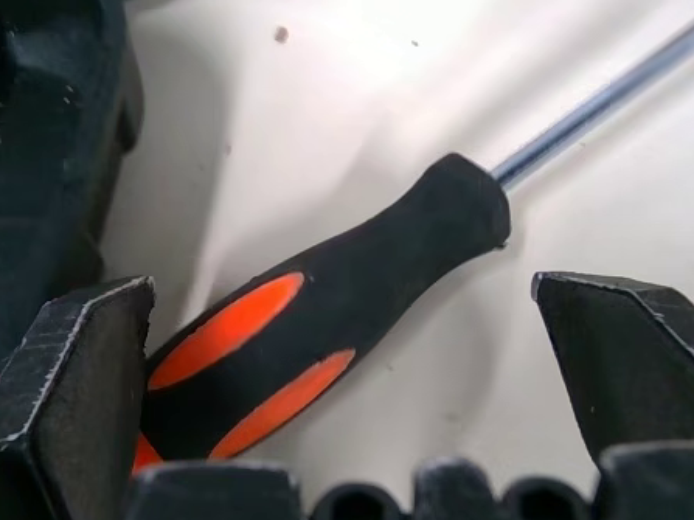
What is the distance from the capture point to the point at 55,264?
109 millimetres

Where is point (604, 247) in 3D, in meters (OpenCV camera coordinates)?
(0.057, -0.003, 0.141)

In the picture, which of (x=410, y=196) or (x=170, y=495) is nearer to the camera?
(x=170, y=495)

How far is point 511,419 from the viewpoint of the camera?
122 millimetres

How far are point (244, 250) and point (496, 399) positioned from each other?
0.06m

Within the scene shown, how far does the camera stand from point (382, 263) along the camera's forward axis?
0.411 ft

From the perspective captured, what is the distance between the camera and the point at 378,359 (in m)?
0.12

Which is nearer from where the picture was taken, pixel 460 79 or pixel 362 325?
pixel 362 325

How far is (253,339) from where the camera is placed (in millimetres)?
113

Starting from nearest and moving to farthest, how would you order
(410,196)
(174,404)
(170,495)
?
(170,495) < (174,404) < (410,196)

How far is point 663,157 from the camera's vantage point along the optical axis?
0.15 metres

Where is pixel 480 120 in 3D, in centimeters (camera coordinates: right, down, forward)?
(3.3, -3.5, 15.6)

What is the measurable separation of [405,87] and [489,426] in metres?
0.09

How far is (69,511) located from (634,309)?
0.07m

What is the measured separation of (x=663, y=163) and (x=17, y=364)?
14.7cm

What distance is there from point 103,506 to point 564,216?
0.12 metres

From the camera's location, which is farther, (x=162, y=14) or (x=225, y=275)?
(x=162, y=14)

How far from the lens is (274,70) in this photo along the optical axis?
6.34 inches

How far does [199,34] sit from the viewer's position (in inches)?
6.50

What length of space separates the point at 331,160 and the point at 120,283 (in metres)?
0.07

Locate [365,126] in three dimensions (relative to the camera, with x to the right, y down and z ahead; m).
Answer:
(0.005, -0.033, 0.154)

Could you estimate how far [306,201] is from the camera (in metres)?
0.14

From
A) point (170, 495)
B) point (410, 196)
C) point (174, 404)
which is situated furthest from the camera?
point (410, 196)
